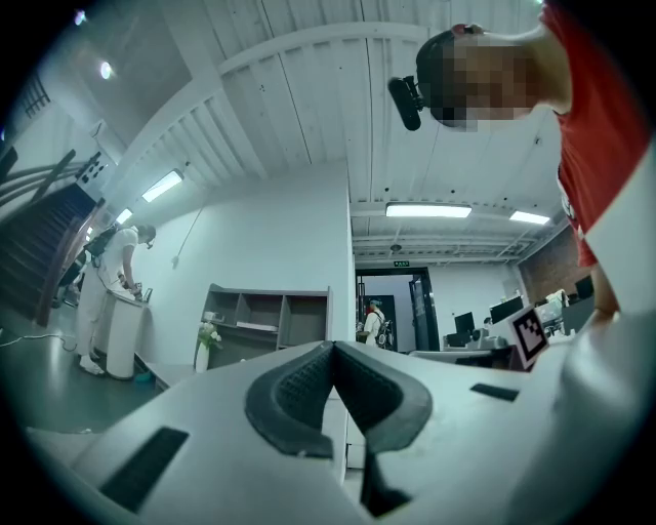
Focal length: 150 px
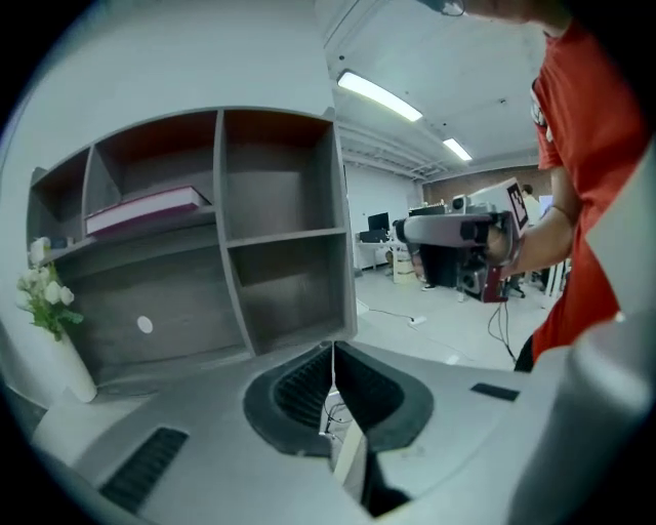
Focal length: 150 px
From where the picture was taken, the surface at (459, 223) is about 0.1 m away.
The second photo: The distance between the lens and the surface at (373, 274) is 3.2 m.
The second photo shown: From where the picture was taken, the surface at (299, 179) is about 0.4 m away.
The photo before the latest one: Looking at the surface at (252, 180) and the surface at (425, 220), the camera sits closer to the surface at (252, 180).
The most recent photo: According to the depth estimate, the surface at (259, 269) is 0.4 m from the camera.
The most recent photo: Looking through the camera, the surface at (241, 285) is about 0.4 m away.
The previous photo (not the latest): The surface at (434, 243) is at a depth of 2.6 m.
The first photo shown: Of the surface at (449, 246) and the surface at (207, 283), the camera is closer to the surface at (207, 283).
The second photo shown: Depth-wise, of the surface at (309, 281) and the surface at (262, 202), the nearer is the surface at (262, 202).
